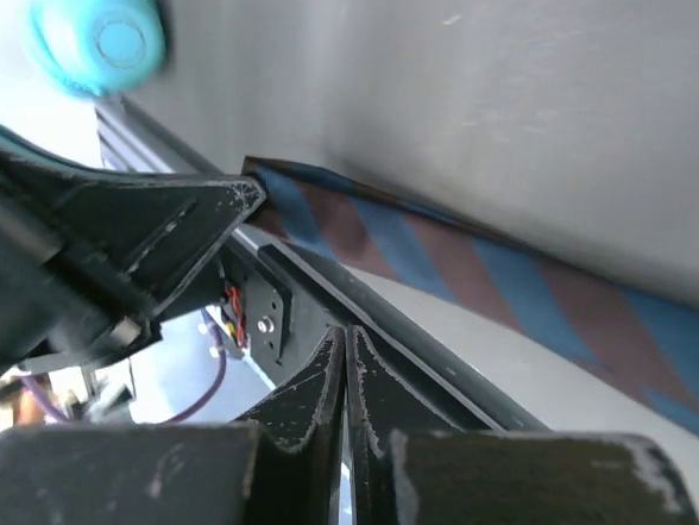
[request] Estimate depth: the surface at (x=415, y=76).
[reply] I'd say 20.3 cm.
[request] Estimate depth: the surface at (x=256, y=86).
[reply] I'd say 29.6 cm.
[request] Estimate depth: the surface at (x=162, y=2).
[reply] I'd say 35.6 cm.
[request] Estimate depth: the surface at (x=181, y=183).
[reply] I'd say 22.3 cm.
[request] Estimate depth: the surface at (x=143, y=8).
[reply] I'd say 33.8 cm.
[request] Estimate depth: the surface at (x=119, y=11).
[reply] I'd say 32.7 cm.
